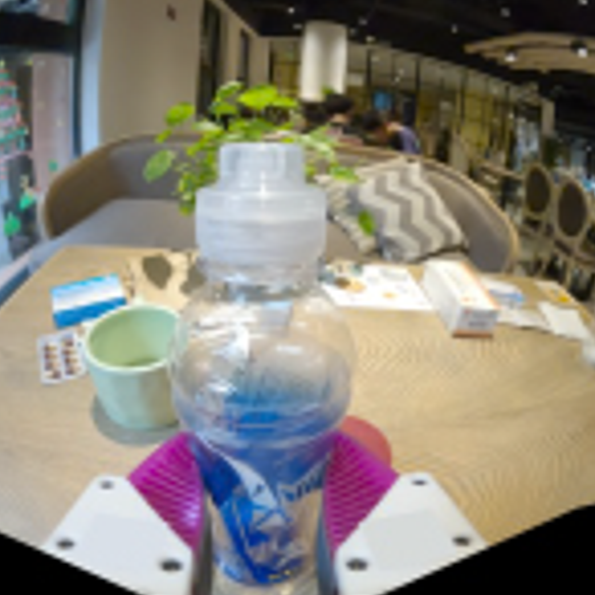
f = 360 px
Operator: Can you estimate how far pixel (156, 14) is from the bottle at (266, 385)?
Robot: 274.7 cm
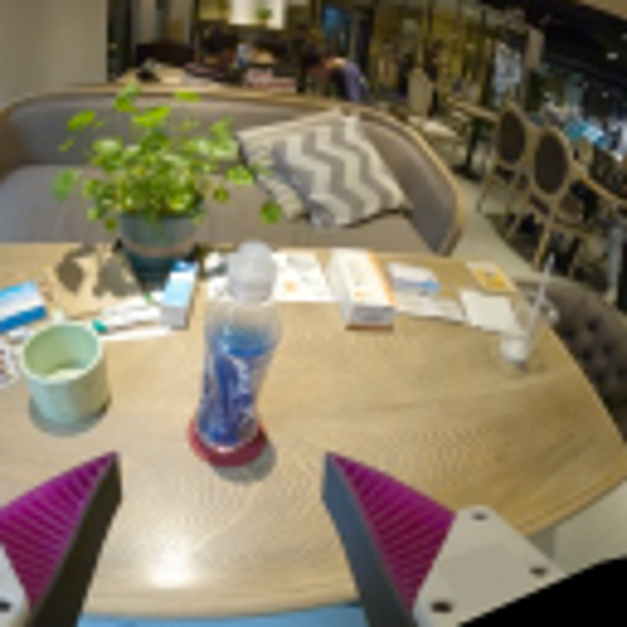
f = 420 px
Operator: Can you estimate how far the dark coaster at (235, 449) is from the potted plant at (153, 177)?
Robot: 39.4 cm
